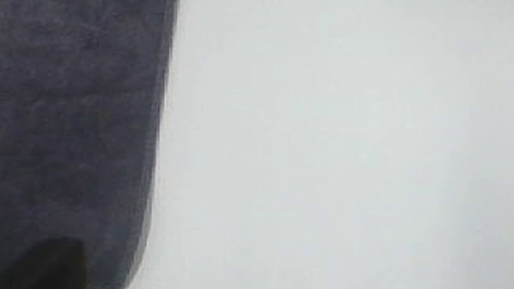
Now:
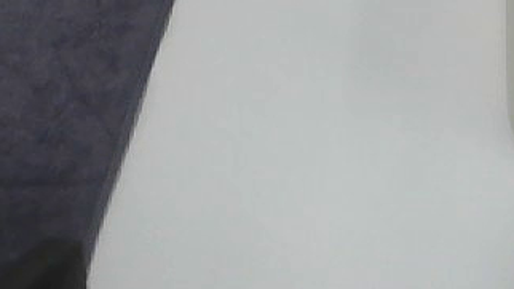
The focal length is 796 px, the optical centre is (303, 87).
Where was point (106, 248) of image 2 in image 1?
[166, 153]
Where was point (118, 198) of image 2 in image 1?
[171, 103]
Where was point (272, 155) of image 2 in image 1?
[313, 46]
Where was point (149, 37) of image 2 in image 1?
out of view
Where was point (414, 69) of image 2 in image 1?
out of view
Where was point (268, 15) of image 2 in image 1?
out of view
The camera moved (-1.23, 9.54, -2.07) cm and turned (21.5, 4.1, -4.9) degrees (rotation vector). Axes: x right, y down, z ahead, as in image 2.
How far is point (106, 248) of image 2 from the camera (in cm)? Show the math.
Match in image 1: (166, 153)
Lens distortion: small
With the camera's turn undone = (166, 153) rotated by (-21.5, -4.1, 4.9) degrees = (68, 466)
Shift in y = 466 - 248 = 218 px
Pixels from centre = 466 - 87 = 379 px
Depth = (focal length * move down - pixels from centre * move ahead) / shift = (796 * 9.54 - 379 * (-2.07)) / 218 = (7593.84 - (-784.53)) / 218 = 8378.37 / 218 = 38.4 cm
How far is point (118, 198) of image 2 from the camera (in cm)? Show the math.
Match in image 1: (171, 103)
Lens distortion: small
With the camera's turn undone = (171, 103) rotated by (-21.5, -4.1, 4.9) degrees = (83, 406)
Shift in y = 406 - 198 = 208 px
Pixels from centre = 406 - 87 = 319 px
Depth = (focal length * move down - pixels from centre * move ahead) / shift = (796 * 9.54 - 319 * (-2.07)) / 208 = (7593.84 - (-660.33)) / 208 = 8254.17 / 208 = 39.7 cm
